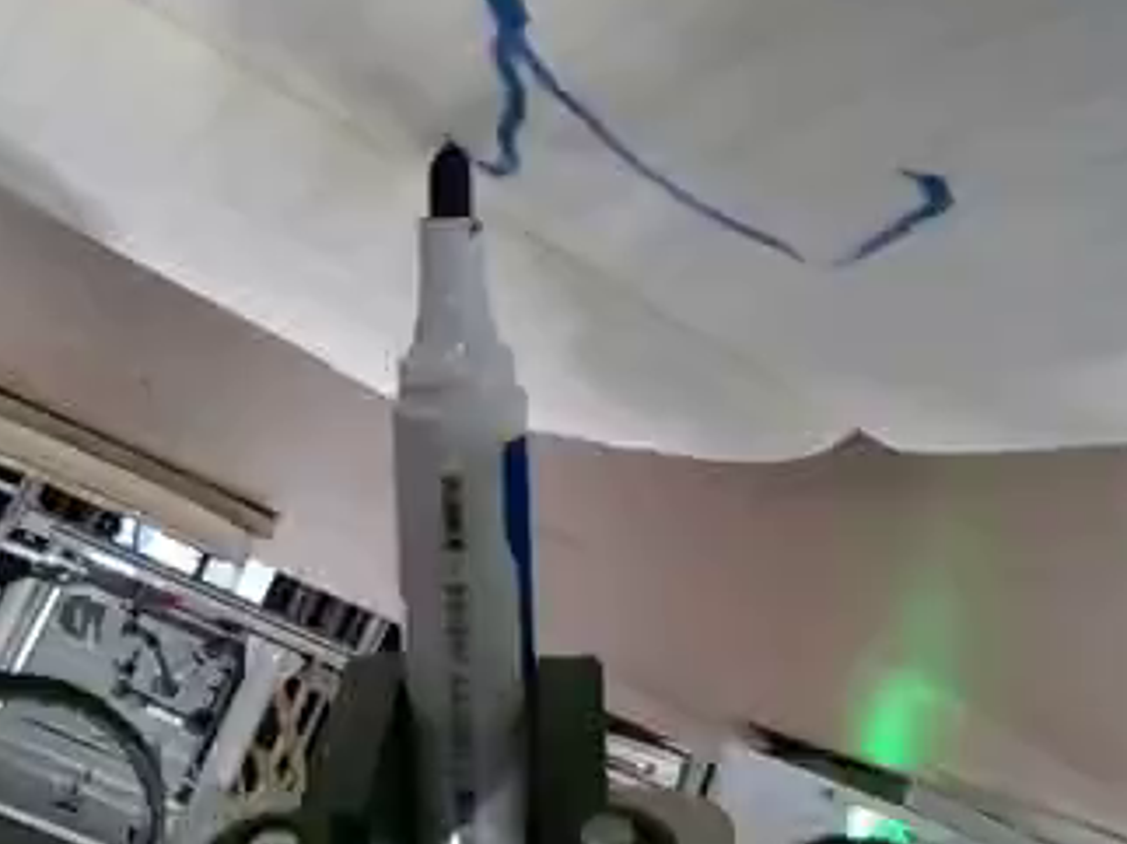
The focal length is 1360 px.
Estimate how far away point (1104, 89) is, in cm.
9.3
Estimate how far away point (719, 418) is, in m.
0.195
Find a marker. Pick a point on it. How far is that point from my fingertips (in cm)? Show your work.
Where the fingertips would meet: pixel (483, 712), depth: about 15.6 cm
Marker: pixel (463, 414), depth: about 13.4 cm
Ahead = object depth - fingertip depth = 13.4 - 15.6 = -2.2 cm
Right of the fingertips: about -0.1 cm
Down from the fingertips: about -3.7 cm
Distance = sqrt(ahead^2 + right^2 + down^2) = sqrt((-2.2)^2 + (-0.1)^2 + (-3.7)^2) = 4.3 cm
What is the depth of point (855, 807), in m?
0.728
